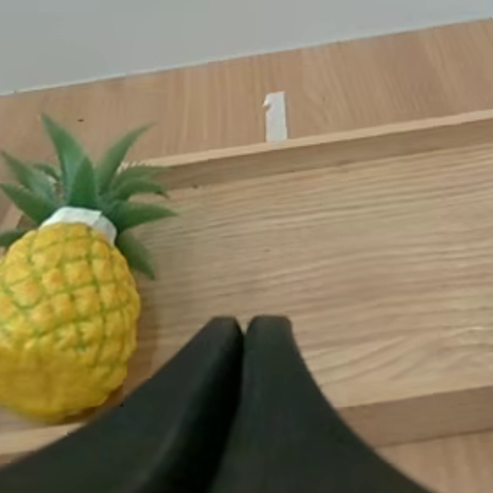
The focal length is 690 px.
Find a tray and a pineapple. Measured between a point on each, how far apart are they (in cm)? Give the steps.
Tray: pixel (455, 289), depth: about 27.4 cm
Pineapple: pixel (48, 337), depth: about 21.6 cm
Offset across the image: about 14.0 cm
Depth offset = 27.4 - 21.6 = 5.8 cm
Total distance = sqrt(offset across the image^2 + depth offset^2) = sqrt(14.0^2 + 5.8^2) = 15.2 cm
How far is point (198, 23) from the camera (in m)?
0.47
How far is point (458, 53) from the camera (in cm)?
44.9
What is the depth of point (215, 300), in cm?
28.6
